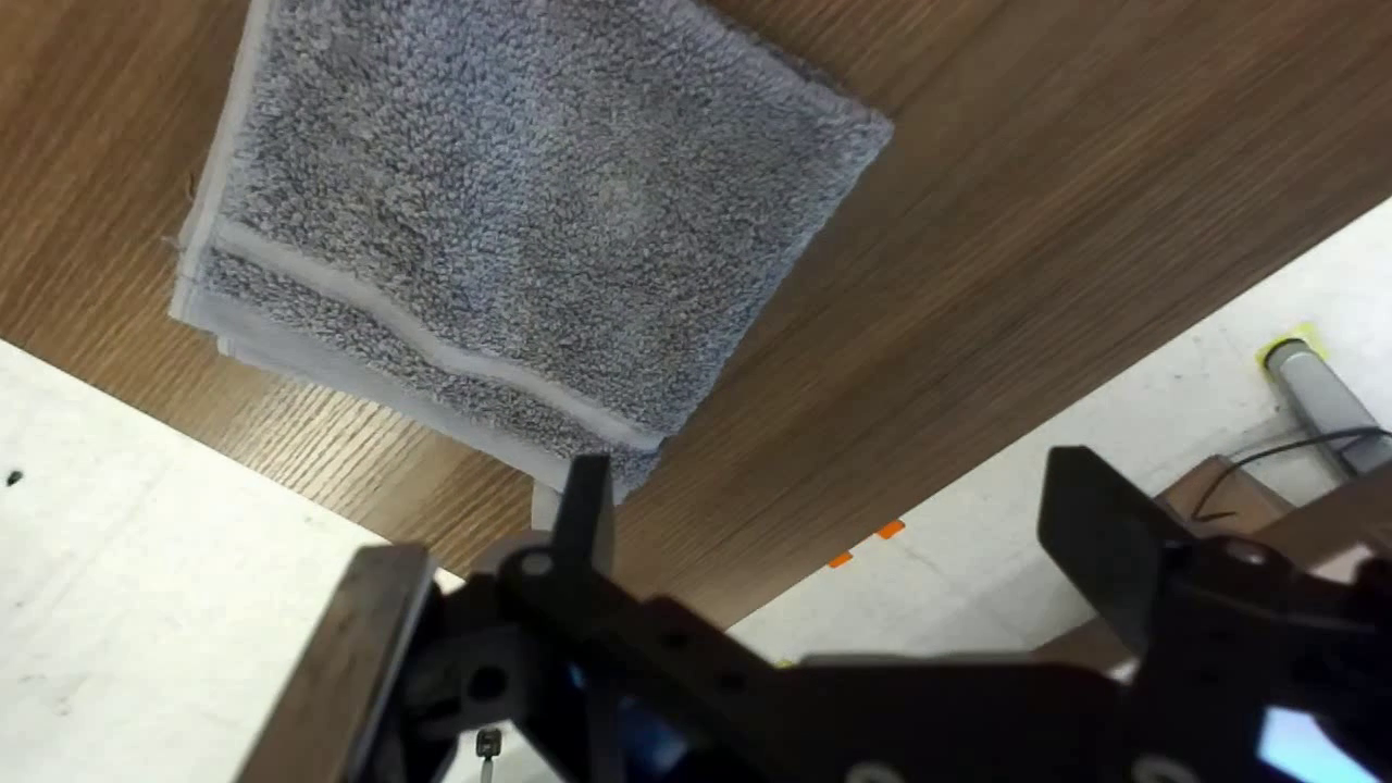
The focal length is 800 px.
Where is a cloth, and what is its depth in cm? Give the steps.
Location: (524, 186)
Edge pixels: (232, 83), (764, 302)
Size in the image = sqrt((764 - 232)^2 + (302 - 83)^2) = 575 px
Actual size ≈ 16.0 cm
Depth = focal length * actual size / size in the image = 800 * 16.0 / 575 = 22.3 cm
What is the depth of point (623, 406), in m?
0.272
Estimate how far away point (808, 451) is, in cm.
32.4
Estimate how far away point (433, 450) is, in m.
0.310
